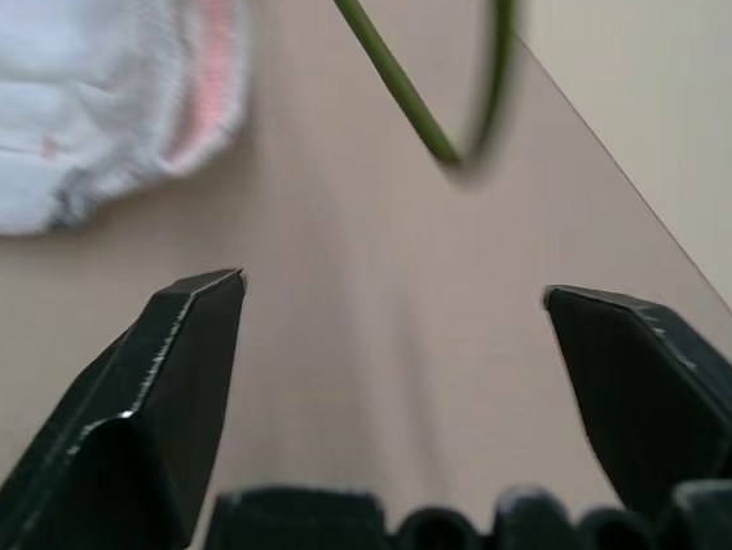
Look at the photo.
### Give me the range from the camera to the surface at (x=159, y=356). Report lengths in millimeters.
Approximately 63mm.

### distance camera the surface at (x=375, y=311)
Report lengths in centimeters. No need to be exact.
25cm, roughly.

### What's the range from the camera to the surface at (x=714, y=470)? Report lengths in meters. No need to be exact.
Roughly 0.06m from the viewpoint.

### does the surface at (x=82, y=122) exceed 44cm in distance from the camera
No

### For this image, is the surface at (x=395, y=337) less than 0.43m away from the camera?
Yes

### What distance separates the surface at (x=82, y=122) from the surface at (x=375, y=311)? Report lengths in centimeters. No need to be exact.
15cm or so.

